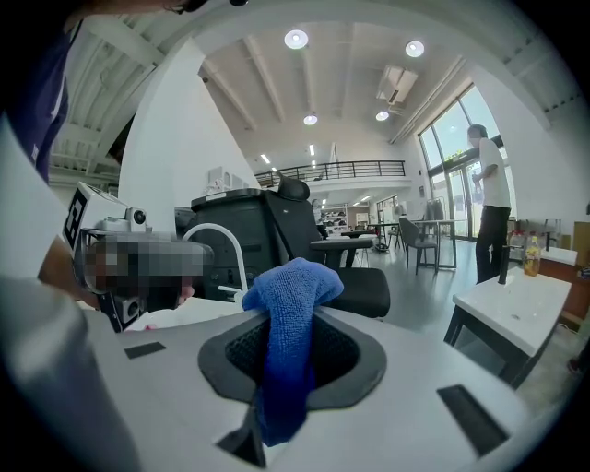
Question: What's the camera depth reading for the point at (220, 122) in cm?
Answer: around 205 cm

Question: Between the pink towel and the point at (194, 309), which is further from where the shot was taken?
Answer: not found

Question: camera to the point at (353, 291) distance pls
Give it in cm.
Answer: around 61 cm

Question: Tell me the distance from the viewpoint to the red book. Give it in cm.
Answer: not in this picture

Question: What distance is the blue towel from the camera at in cm?
Answer: around 8 cm

